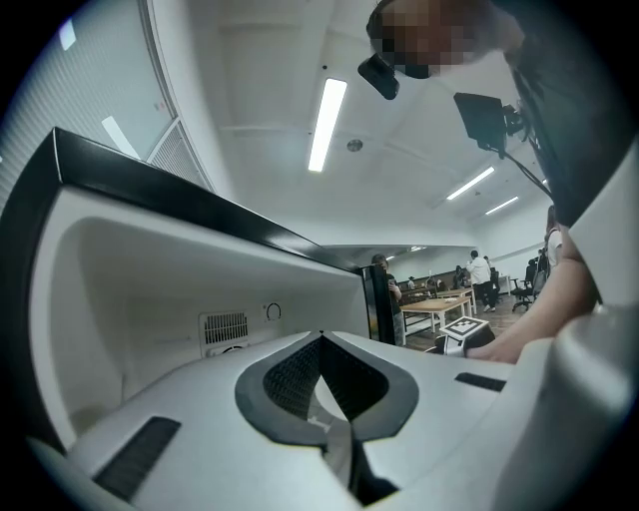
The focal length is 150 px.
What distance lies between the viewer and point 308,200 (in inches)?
123.00

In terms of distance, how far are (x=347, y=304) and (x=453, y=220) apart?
5807 mm

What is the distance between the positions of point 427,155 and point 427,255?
332.9 cm

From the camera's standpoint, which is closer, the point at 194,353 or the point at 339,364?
the point at 339,364

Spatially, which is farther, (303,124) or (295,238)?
(303,124)

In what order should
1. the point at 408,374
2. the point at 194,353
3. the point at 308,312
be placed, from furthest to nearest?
the point at 308,312 > the point at 194,353 > the point at 408,374

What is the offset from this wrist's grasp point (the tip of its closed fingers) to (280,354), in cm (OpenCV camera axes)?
(-3.0, -0.1, -3.6)

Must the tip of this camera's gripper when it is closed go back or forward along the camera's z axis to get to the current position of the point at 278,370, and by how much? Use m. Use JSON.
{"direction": "back", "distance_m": 0.045}

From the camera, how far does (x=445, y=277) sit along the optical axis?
4.206 meters

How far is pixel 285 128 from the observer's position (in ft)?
5.741

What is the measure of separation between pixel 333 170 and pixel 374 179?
934 millimetres

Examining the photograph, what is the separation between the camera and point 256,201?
2862 millimetres

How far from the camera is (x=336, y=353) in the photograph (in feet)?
0.283

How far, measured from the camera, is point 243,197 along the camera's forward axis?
8.589 ft

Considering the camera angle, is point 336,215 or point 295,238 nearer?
point 295,238

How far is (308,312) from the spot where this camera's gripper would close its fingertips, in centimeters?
27.0

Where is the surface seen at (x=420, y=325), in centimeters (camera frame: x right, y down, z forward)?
(238.5, 156.1, 301.9)

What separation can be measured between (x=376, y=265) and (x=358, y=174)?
303.1 cm

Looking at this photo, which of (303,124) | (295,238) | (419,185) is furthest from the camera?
(419,185)

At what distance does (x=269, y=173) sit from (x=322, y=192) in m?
1.179

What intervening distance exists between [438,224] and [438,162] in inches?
79.02

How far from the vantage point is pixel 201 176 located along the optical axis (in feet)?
3.789

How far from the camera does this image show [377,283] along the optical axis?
0.324 m

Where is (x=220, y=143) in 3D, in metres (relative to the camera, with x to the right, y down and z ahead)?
(-1.246, -1.465, 1.410)

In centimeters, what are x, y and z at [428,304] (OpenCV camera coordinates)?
(193.1, 79.9, 228.5)

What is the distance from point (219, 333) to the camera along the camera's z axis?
0.225 m

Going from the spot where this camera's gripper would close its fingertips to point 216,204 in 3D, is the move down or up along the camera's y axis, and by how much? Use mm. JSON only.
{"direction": "up", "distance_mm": 82}
